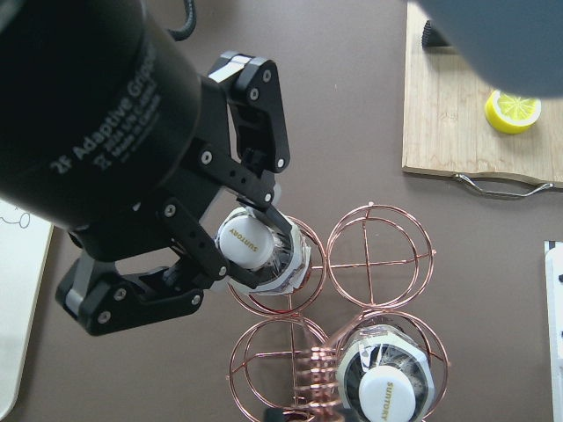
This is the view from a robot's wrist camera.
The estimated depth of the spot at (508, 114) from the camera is 483mm.
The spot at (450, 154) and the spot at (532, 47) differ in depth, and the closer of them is the spot at (532, 47).
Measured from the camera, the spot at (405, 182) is 497mm away.
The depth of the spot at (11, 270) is 474mm.
